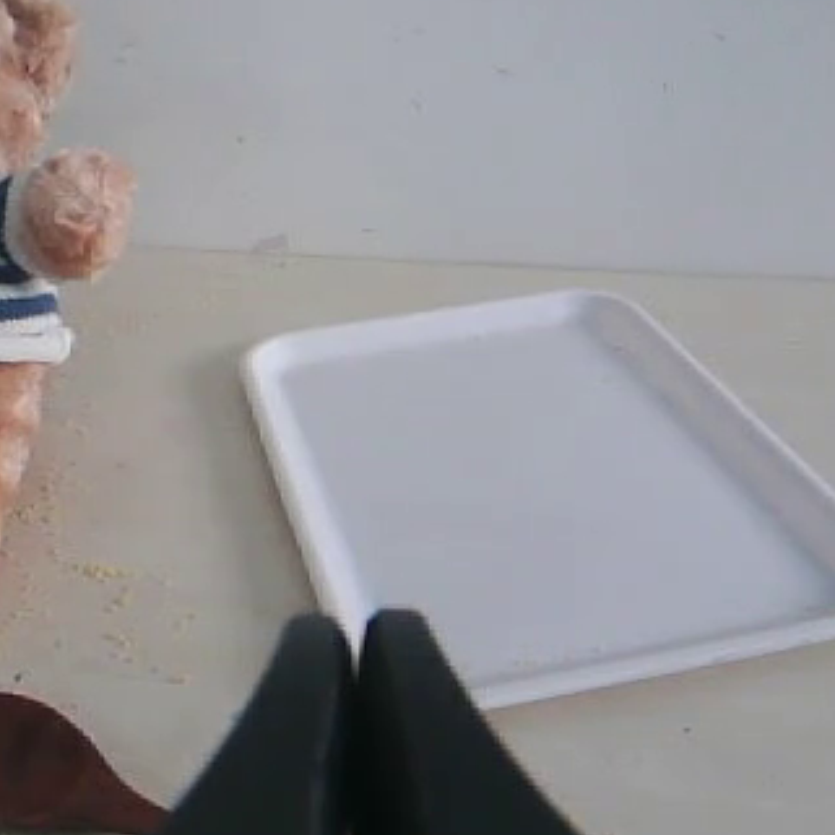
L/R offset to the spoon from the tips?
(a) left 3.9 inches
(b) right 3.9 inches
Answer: a
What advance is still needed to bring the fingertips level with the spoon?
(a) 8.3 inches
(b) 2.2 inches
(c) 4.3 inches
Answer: a
